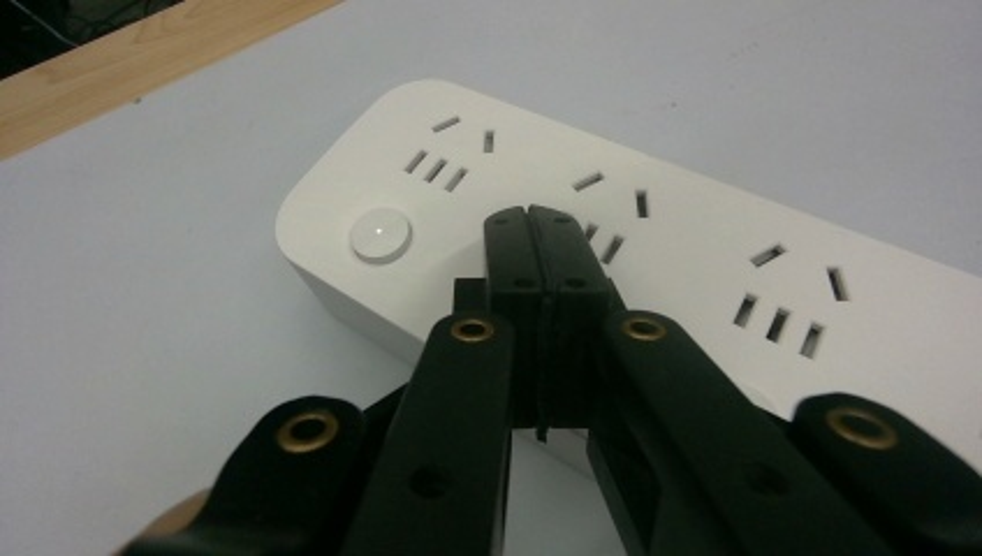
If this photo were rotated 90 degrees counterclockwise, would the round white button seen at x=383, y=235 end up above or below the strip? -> Below
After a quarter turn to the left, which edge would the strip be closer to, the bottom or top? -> Top
